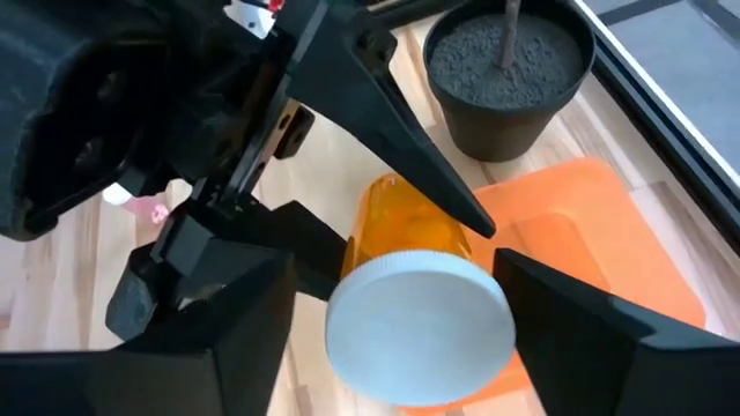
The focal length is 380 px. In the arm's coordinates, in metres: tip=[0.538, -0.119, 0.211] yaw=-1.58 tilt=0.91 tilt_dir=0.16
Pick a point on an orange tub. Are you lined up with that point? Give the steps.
Orange tub: pixel (601, 250)
Where the gripper would land if it went straight down: (440, 363)
Error right in the image ~ 0.131 m
Error up in the image ~ 0.077 m
Image right, in the arm's axes = (cos(yaw), sin(yaw)) = (cos(-1.58), sin(-1.58)) = (-0.009, -1.000)
Image up, in the arm's axes = (-sin(yaw), cos(yaw)) = (1.000, -0.009)
Move = error right * image right + error up * image up = 0.131 * (-0.009, -1.000) + 0.077 * (1.000, -0.009) = (0.076, -0.132) m
Goal = tip + move = (0.538, -0.119) + (0.076, -0.132) = (0.614, -0.251) m
Length of the move = sqrt(0.076**2 + (-0.132)**2) = 0.152 m
Lined up (within 0.02 m)? 0.152 >= 0.02, so no
